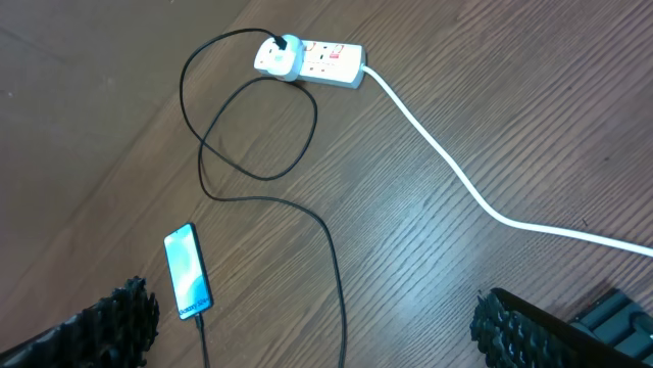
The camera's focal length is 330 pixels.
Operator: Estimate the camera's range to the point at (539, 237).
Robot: 38.3 cm
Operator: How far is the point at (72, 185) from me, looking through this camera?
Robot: 73.5 cm
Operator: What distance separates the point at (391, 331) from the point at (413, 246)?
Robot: 11.4 cm
